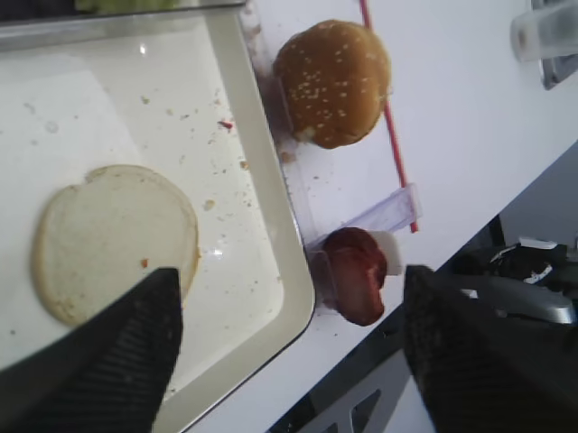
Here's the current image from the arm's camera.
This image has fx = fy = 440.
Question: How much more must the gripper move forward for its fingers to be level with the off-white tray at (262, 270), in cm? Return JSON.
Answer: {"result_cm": 18.2}

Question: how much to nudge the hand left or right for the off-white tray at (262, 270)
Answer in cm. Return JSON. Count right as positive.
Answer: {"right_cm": -2.0}

